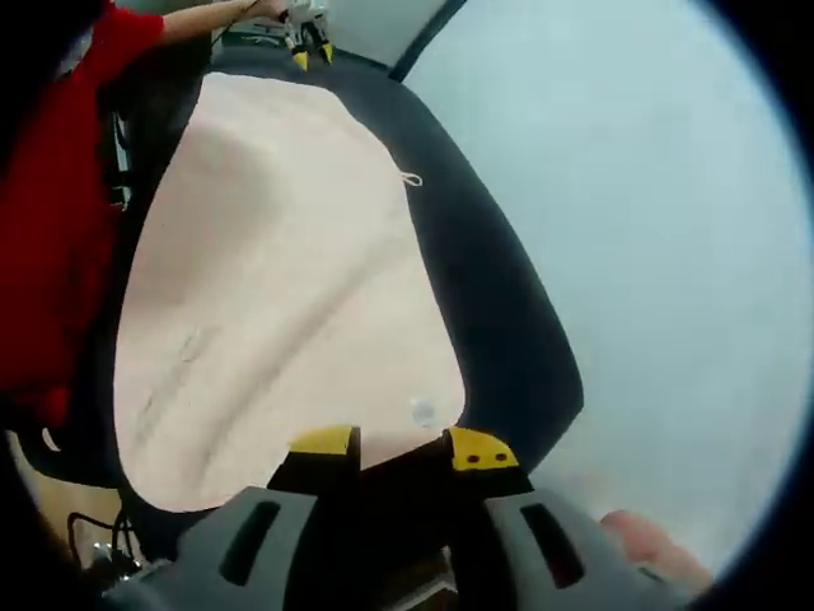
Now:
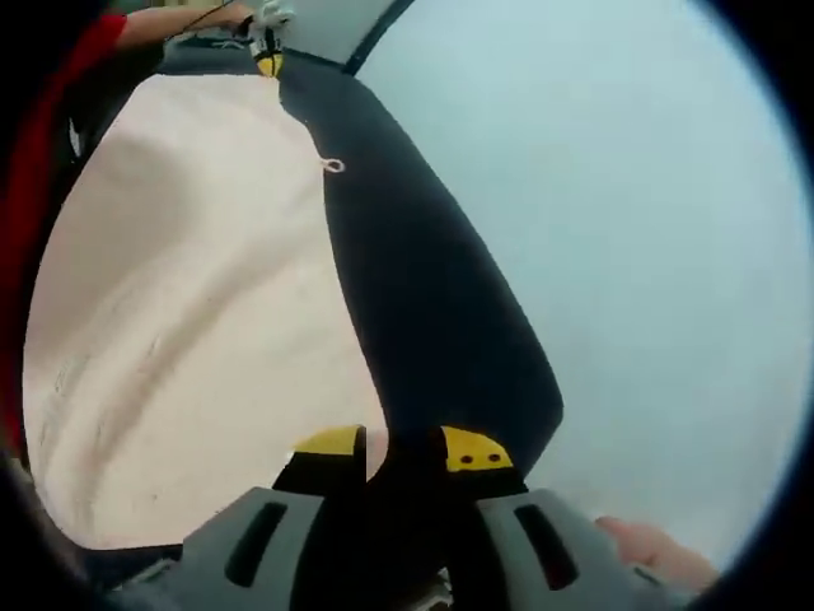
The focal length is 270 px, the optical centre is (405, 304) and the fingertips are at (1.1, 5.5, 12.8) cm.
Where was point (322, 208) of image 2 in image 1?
[409, 218]
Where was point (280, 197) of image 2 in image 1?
[373, 209]
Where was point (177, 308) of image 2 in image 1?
[297, 299]
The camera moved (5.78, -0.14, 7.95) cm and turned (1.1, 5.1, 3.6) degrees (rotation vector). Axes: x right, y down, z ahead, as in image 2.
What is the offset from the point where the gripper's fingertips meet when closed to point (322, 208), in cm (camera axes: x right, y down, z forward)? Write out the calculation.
Same point in image 1: (409, 218)
Lens distortion: too large to triangulate
Depth by eye: about 28.0 cm
Right of the camera: about -9.3 cm
Down from the camera: about -10.9 cm
Offset = (right, down, depth) - fingertips = (-9.3, -10.9, 28.0) - (1.1, 5.5, 12.8) = (-10.4, -16.4, 15.2) cm
Is that point where the fingertips would close? no
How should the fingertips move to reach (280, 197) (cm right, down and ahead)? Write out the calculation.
Same point in image 1: (373, 209)
Lens distortion: too large to triangulate
Depth by eye: about 25.2 cm
Right of the camera: about -13.5 cm
Down from the camera: about -11.5 cm
Offset = (right, down, depth) - fingertips = (-13.5, -11.5, 25.2) - (1.1, 5.5, 12.8) = (-14.6, -17.0, 12.4) cm
Is that point where the fingertips would close? no
